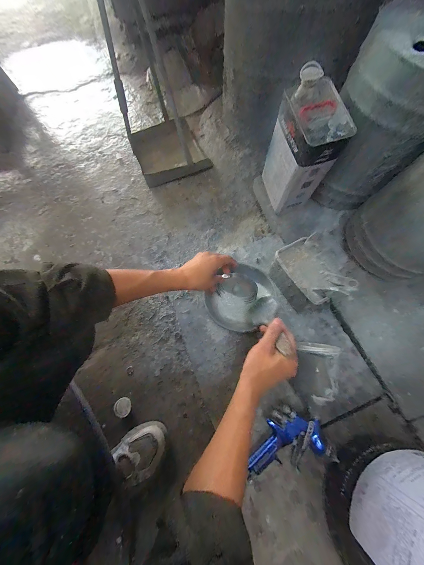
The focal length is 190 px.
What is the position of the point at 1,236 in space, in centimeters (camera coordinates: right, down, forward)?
(-77.3, -16.7, 71.2)

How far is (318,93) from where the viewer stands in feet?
1.350

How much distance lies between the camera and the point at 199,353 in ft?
1.627

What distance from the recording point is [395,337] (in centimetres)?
49.3

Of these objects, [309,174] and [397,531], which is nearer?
[397,531]

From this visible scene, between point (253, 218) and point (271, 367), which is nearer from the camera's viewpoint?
point (271, 367)

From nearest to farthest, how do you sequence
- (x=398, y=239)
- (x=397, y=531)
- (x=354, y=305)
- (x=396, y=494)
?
(x=397, y=531)
(x=396, y=494)
(x=398, y=239)
(x=354, y=305)

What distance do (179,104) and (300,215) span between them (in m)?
0.926

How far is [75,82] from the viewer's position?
1.042 meters

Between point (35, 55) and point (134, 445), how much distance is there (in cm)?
201.4

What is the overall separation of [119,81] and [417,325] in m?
1.061

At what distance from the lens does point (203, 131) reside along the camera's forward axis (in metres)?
0.834

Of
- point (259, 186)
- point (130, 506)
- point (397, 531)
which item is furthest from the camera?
point (259, 186)

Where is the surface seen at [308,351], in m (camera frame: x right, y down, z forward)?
(0.198, 0.143, 0.400)

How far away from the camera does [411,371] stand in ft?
1.513

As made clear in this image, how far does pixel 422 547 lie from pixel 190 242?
710 mm

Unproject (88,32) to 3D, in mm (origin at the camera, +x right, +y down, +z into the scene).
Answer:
(-780, -1574, 1222)

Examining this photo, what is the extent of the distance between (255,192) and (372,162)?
330 millimetres

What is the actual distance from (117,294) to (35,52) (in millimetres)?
1799

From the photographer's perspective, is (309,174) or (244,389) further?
(309,174)

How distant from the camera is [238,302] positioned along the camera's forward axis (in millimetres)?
510

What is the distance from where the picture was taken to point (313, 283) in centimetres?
45.0

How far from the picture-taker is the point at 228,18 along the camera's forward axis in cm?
55.3
